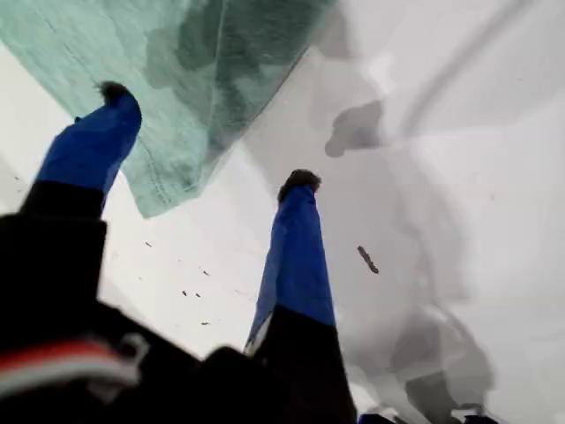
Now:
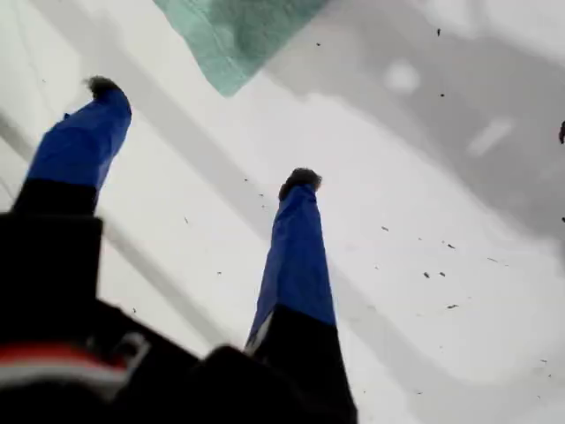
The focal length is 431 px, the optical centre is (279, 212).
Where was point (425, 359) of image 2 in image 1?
[182, 341]
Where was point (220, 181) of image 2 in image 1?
out of view
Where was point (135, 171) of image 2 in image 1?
out of view
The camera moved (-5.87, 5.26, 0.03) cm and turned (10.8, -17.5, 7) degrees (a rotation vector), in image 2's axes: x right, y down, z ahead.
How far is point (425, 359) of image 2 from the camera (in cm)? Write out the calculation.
Match in image 1: (182, 341)
Lens distortion: small
Corrected for the turn = (182, 341) rotated by (-10.8, 17.5, -7) degrees = (336, 437)
Shift in x = 336 − 425 = -89 px
Pixels from centre = 336 − 279 = 57 px
Depth = (focal length × move right − pixels from centre × move ahead) ÷ shift = (431 × (-5.87) − 57 × 0.03) ÷ (-89) = (-2529.97 − 1.71) ÷ (-89) = -2531.68 ÷ (-89) = 28.4 cm
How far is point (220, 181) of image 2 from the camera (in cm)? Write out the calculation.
Match in image 1: out of view, so can't triangulate
Depth ≈ 28.4 cm
